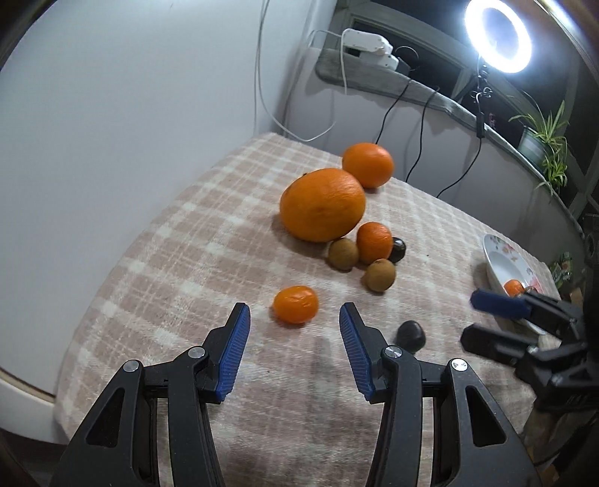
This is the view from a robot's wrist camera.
### Which border of the image, left or right, is nearer to the dark fruit seen at (397, 250)?
right

### Suppose the dark fruit seen at (397, 250) and the small mandarin seen at (295, 304) were shifted, keeping their distances from the camera, so it looked straight through both. Which would be in front, the small mandarin seen at (295, 304) or the dark fruit seen at (397, 250)?
the small mandarin

